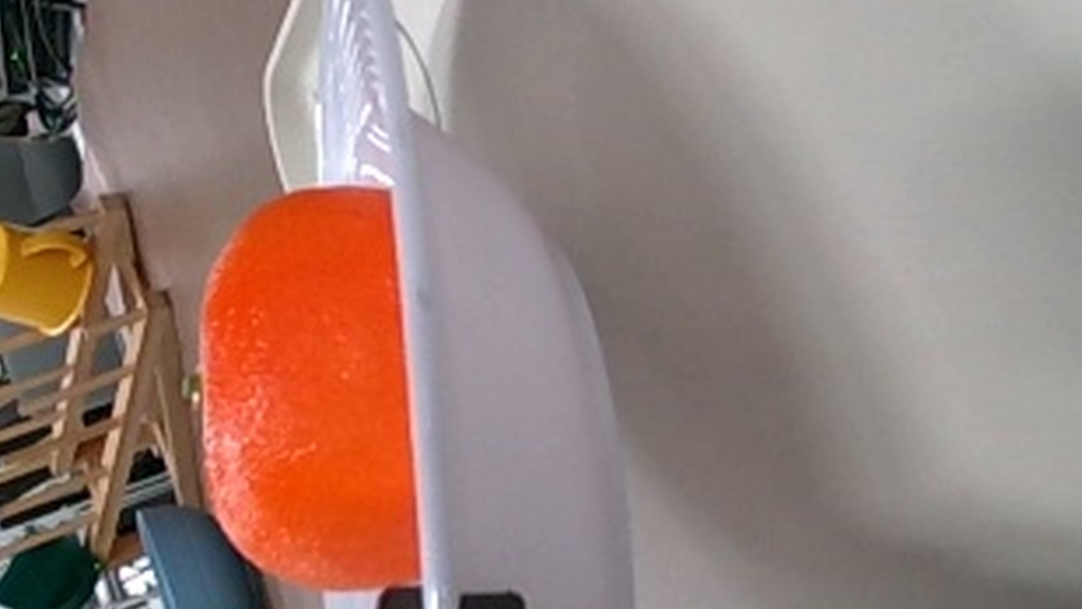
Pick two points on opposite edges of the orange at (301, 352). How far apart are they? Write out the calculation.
Physical size ≈ 6.2 cm
Edge pixels: (290, 192), (318, 590)
Size in the image = √((318 − 290)² + (590 − 192)²) = 399 px
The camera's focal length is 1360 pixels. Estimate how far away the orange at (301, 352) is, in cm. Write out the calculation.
Distance from the camera = focal length × physical size ÷ size in the image = 1360 × 6.2 ÷ 399 = 21.1 cm
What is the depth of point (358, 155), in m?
0.26
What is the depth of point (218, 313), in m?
0.21
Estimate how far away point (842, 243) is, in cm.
19.0
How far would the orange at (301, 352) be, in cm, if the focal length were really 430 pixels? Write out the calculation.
Distance from the camera = focal length × physical size ÷ size in the image = 430 × 6.2 ÷ 399 = 6.7 cm
